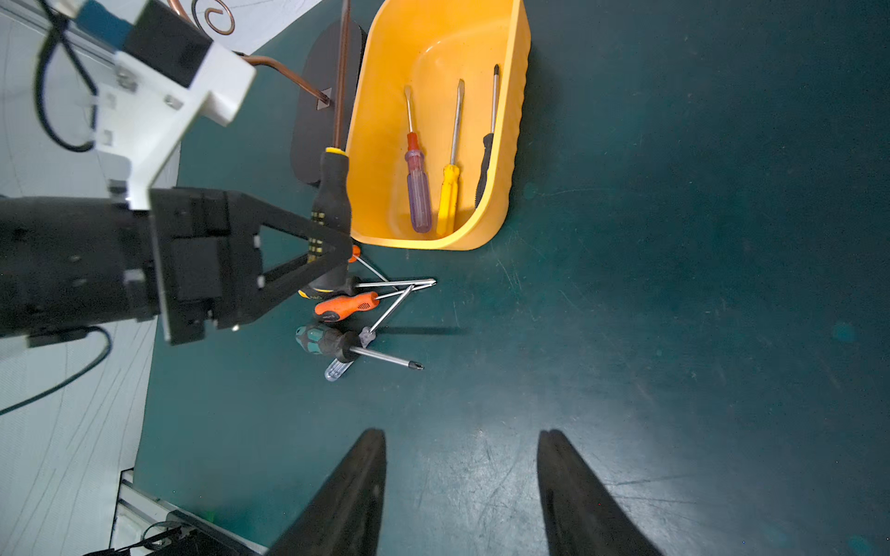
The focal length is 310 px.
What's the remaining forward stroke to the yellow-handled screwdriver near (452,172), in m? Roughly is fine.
Estimated 0.26 metres.
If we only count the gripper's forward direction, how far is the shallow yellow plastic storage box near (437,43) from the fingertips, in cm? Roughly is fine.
Looks like 37 centimetres.
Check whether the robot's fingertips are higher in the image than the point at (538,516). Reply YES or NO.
YES.
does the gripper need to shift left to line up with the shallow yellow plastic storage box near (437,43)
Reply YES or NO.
YES
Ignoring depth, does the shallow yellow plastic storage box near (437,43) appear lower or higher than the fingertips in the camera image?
The shallow yellow plastic storage box near (437,43) is higher in the camera image.
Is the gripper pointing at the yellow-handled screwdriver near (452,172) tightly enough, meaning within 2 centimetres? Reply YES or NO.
NO
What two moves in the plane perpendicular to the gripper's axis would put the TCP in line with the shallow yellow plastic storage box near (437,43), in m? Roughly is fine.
The gripper should go 0.02 metres to the left and 0.15 metres up.
